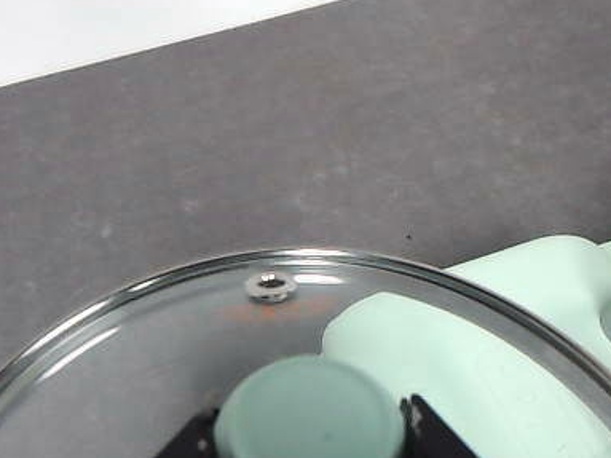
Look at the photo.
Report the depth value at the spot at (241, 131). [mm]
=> About 595 millimetres.
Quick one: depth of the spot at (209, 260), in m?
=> About 0.183 metres.
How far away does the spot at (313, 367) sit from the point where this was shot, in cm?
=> About 11.7 centimetres.
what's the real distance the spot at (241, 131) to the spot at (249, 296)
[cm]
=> About 43.1 centimetres.
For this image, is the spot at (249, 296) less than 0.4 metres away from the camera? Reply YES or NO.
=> YES.
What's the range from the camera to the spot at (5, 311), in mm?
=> About 497 millimetres.
